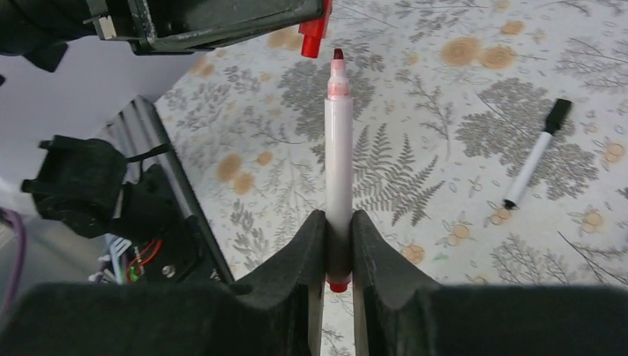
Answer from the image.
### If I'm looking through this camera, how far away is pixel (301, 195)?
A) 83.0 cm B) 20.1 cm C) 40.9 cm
C) 40.9 cm

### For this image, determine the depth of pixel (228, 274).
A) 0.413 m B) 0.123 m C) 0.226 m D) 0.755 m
A) 0.413 m

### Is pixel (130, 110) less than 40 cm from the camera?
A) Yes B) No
B) No

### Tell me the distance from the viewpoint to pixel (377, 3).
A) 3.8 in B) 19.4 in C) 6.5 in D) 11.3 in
B) 19.4 in

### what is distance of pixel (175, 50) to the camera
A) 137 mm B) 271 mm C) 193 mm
C) 193 mm

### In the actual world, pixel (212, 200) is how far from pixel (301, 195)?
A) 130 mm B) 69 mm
A) 130 mm

